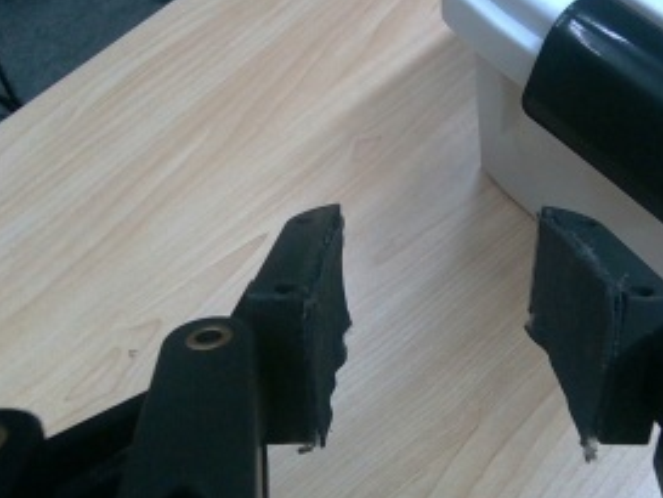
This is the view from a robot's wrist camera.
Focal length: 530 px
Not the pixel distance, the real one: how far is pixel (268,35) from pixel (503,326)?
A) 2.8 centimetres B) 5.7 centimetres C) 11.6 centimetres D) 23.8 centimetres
D
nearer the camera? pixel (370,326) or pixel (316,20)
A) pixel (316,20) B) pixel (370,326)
B
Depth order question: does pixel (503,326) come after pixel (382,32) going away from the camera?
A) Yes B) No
B
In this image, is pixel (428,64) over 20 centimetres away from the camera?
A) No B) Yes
B
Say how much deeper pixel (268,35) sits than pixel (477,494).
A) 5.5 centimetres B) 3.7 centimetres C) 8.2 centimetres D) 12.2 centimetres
D
